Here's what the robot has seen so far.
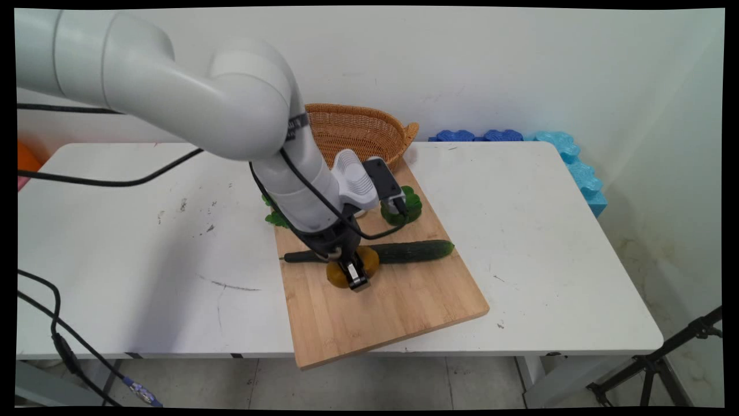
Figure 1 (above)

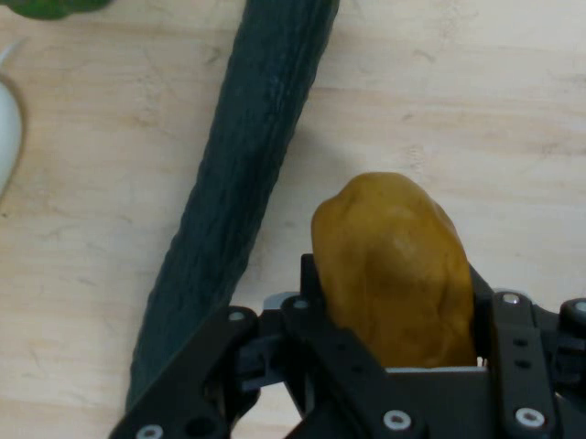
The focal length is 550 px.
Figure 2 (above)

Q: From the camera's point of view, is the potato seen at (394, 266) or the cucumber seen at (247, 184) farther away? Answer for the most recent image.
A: The cucumber.
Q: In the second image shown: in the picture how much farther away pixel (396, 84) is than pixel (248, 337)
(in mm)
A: 119 millimeters.
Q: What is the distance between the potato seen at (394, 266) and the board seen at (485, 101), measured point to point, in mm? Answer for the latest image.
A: 137 millimeters.
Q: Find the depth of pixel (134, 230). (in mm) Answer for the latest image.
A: 270 millimeters.
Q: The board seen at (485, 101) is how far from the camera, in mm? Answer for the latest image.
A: 255 millimeters.
